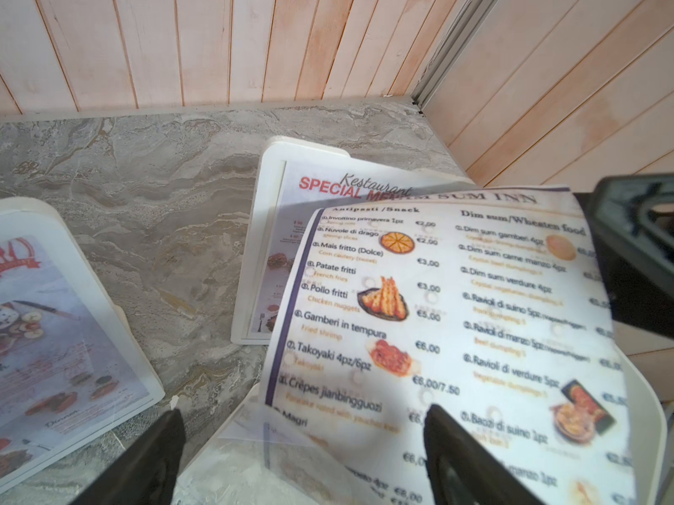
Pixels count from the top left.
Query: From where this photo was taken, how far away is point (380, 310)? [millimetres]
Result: approximately 134 millimetres
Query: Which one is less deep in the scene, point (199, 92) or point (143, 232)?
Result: point (143, 232)
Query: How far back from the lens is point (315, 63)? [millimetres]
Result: approximately 508 millimetres
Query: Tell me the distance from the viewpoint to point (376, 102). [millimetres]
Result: approximately 619 millimetres
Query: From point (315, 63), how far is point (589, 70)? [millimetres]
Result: approximately 438 millimetres
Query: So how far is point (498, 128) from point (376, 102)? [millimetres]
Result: approximately 249 millimetres
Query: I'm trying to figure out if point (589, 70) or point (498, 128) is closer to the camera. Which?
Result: point (589, 70)
